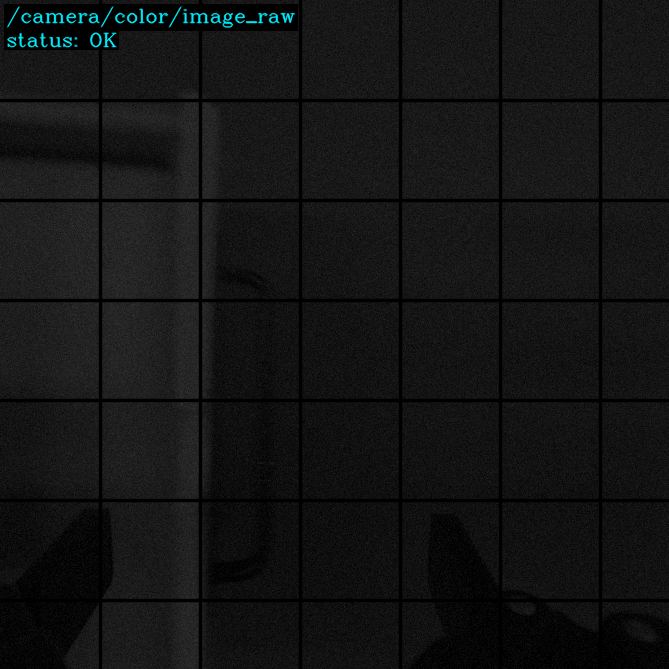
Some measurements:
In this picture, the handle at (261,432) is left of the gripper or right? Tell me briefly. The lateral correction needed for the handle at (261,432) is to the left.
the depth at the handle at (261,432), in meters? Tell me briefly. Measured from the camera, the handle at (261,432) is 0.432 metres away.
